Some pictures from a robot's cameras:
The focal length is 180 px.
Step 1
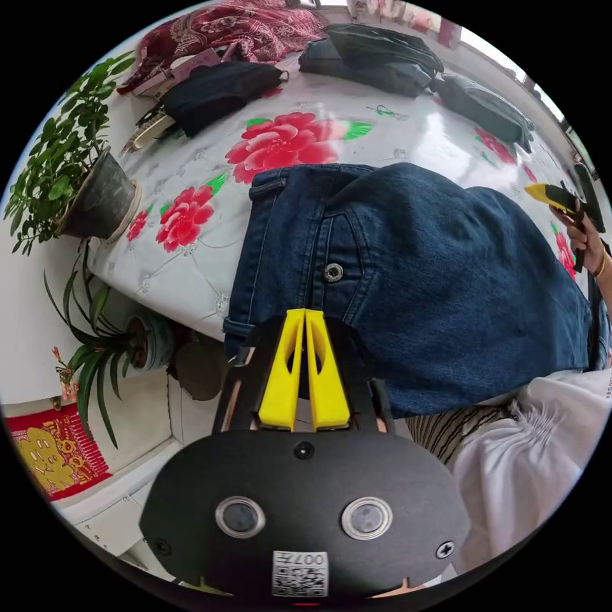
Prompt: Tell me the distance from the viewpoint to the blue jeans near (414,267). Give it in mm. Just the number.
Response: 127

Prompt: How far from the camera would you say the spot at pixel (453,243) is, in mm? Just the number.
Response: 120

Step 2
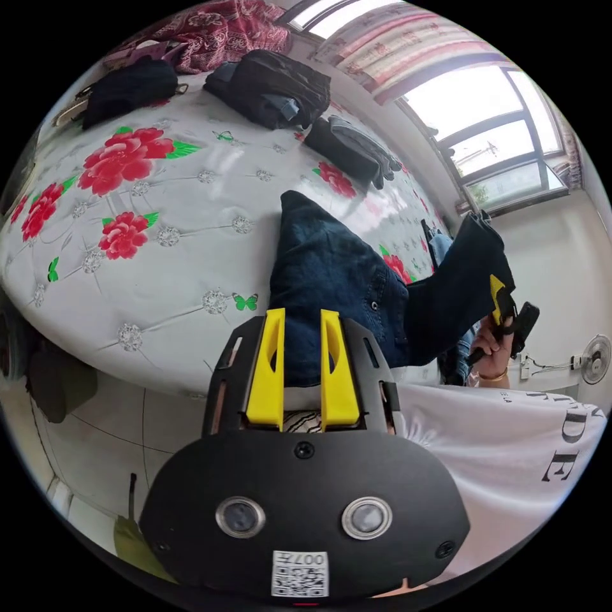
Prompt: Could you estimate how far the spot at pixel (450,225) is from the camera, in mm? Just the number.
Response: 1516

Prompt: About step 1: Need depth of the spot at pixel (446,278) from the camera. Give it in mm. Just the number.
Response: 119

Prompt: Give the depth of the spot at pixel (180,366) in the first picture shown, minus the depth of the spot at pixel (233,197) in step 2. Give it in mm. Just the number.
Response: 428

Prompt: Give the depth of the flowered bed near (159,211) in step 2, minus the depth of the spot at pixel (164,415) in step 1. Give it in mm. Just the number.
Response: -932

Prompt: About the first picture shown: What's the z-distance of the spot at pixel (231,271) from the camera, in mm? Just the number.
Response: 189

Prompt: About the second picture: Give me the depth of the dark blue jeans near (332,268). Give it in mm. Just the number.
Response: 264

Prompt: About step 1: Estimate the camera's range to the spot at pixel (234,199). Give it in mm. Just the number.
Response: 197

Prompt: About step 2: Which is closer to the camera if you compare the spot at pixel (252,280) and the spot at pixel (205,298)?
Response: spot at pixel (205,298)

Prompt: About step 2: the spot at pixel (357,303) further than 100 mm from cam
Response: yes

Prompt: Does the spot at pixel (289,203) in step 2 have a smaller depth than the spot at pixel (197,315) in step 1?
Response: no

